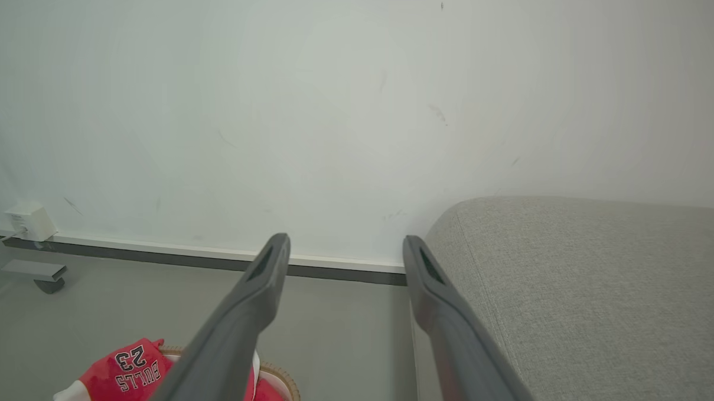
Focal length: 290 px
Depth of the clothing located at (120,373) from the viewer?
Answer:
approximately 37.1 cm
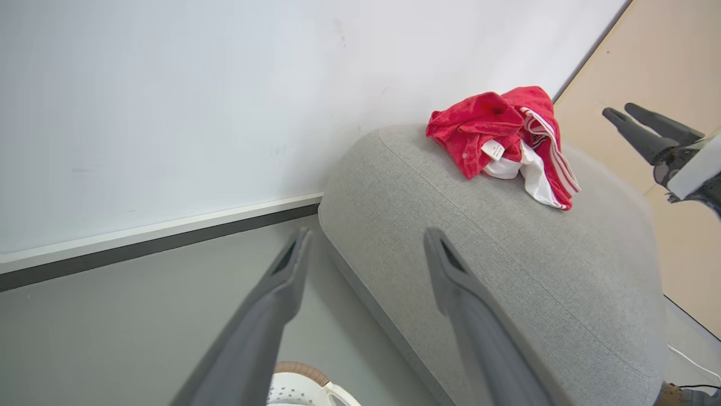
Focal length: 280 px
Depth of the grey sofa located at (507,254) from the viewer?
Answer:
approximately 34.9 cm
